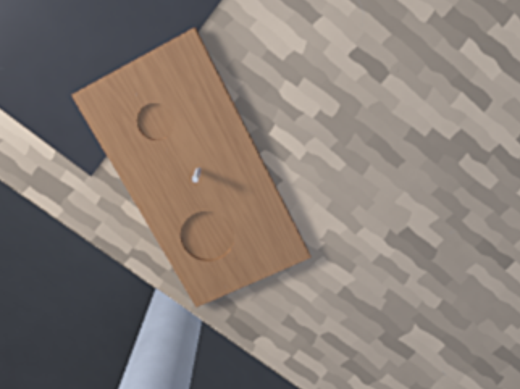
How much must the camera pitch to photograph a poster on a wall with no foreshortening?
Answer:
72 degrees
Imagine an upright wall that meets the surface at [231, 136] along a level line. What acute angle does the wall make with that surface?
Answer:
90 degrees
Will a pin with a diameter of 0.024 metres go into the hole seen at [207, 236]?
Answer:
Yes
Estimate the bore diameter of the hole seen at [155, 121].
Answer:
0.030 metres
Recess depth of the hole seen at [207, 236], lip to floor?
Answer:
0.005 metres
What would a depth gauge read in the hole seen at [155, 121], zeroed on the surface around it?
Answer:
0.004 metres
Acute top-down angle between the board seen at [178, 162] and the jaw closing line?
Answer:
64 degrees
